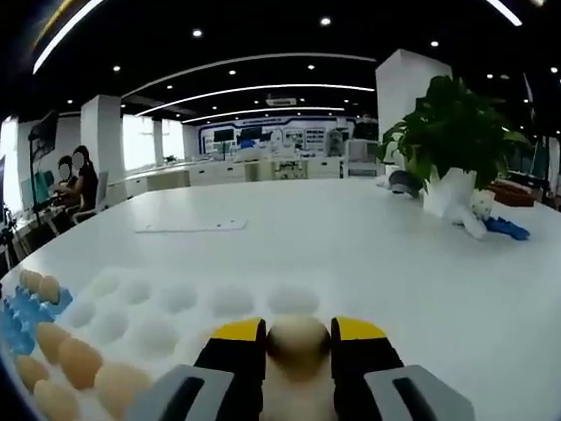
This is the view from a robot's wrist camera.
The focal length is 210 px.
How far into the scene is the potted plant at (453, 142), counting from the camera?
The potted plant at (453, 142) is at a depth of 299 millimetres.
The large white table at (375, 242) closer than 200 millimetres to the lens? Reply YES or NO.
NO
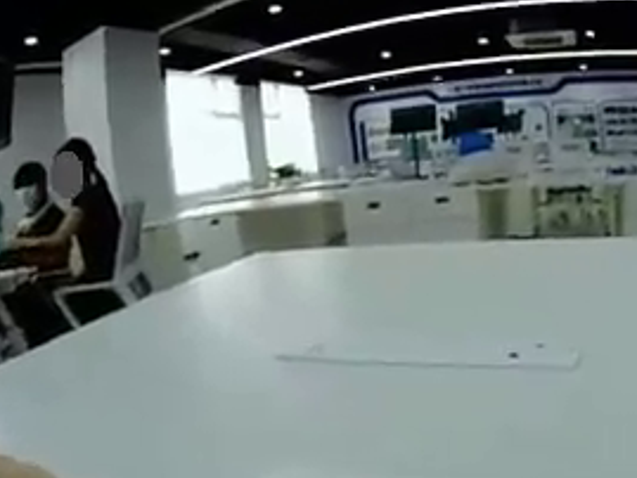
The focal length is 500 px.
How far into the scene is point (481, 162), counting from the camera?
Point (481, 162) is at a depth of 2797 millimetres.
The flat white sheet at (425, 353) closer than 260 millimetres to the lens? Reply YES or NO.
NO
